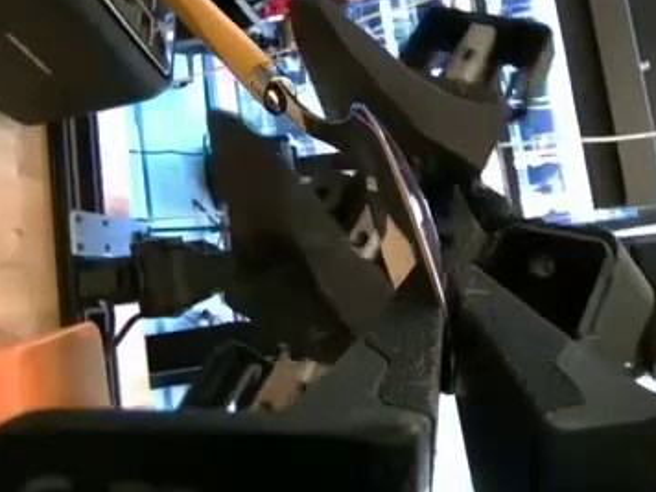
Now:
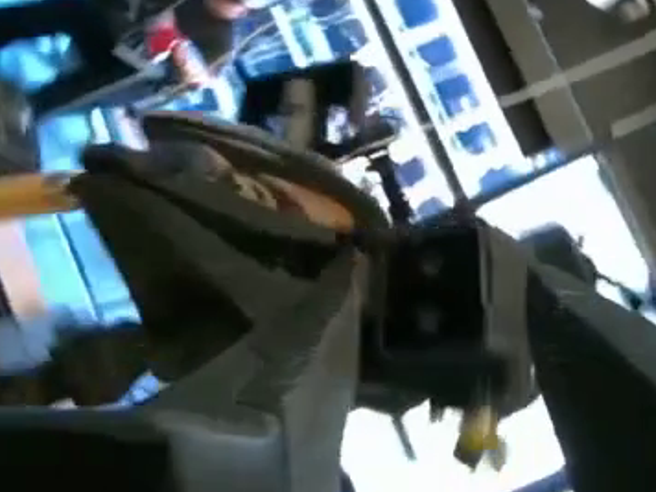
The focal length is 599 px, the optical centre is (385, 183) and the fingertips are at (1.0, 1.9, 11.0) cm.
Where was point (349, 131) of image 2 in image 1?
[510, 98]
